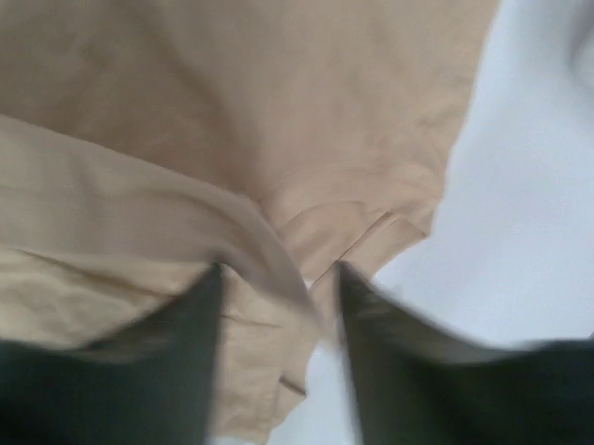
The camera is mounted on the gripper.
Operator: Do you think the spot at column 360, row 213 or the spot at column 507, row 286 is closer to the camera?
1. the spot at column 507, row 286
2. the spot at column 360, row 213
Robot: 2. the spot at column 360, row 213
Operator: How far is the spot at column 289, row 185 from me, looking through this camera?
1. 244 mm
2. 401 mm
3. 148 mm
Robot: 1. 244 mm
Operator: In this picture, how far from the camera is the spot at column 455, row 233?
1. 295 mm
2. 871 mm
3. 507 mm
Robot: 1. 295 mm
